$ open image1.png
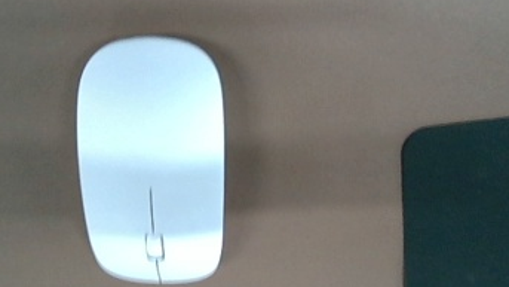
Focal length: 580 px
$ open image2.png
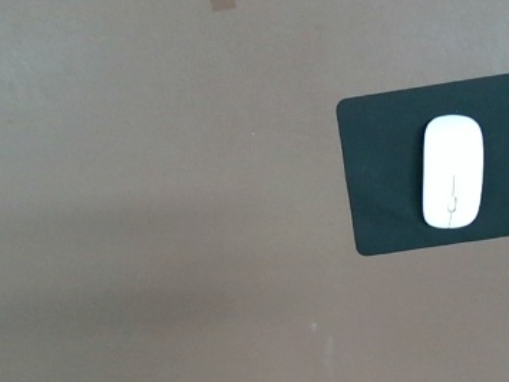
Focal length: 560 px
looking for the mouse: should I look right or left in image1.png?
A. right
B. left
B.
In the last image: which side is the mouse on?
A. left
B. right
B.
